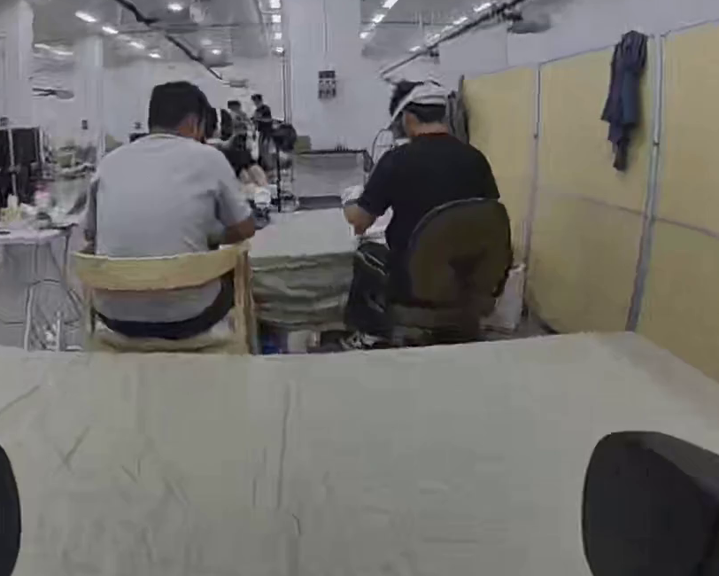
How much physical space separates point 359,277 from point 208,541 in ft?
4.83

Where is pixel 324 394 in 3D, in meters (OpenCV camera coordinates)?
(-0.073, 0.236, 1.101)

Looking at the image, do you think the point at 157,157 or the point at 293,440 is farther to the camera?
the point at 157,157

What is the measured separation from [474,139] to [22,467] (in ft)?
11.13

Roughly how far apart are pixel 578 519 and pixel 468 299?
3.851ft

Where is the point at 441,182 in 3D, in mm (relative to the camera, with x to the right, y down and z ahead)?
(299, -371, 1777)

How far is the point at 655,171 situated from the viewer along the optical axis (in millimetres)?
1648

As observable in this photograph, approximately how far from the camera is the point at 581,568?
1.991 ft

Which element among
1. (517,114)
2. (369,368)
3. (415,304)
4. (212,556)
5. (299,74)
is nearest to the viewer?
(212,556)

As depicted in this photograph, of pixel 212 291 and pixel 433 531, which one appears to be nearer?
pixel 433 531

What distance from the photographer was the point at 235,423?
971mm

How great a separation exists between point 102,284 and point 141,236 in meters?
0.18

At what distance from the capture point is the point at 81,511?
67.3cm

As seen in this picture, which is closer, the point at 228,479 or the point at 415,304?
the point at 228,479

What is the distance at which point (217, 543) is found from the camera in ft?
2.17

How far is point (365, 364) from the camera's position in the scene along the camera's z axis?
48.68 inches

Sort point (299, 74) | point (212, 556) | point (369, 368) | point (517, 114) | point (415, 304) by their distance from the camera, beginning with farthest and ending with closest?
1. point (299, 74)
2. point (517, 114)
3. point (415, 304)
4. point (369, 368)
5. point (212, 556)

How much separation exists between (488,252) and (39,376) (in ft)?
4.75

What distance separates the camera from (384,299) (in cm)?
192.6

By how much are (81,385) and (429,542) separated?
829mm

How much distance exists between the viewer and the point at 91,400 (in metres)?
0.99

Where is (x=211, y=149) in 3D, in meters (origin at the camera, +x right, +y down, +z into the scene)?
(-0.454, -0.419, 1.455)

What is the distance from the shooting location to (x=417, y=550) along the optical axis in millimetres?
670
